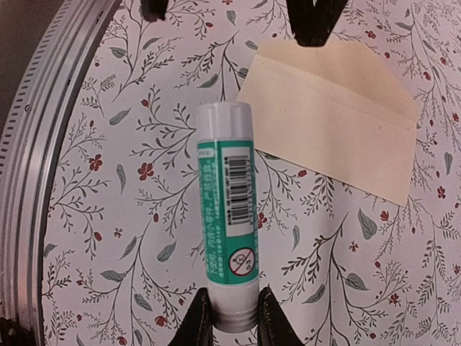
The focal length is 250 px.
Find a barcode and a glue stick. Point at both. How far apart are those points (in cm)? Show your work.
Barcode: at (238, 173), depth ~ 7.6 cm
Glue stick: at (225, 122), depth ~ 7.5 cm
Gap in the image plane ~ 1.6 cm
Depth gap = 7.6 - 7.5 = 0.1 cm
Straight-line distance = sqrt(gap in the image plane**2 + depth gap**2) = sqrt(1.6**2 + 0.1**2) = 1.6 cm
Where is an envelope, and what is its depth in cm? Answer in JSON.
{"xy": [333, 113], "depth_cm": 24.8}
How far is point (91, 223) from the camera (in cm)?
22.9
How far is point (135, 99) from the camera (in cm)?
25.6
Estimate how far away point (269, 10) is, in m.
0.28
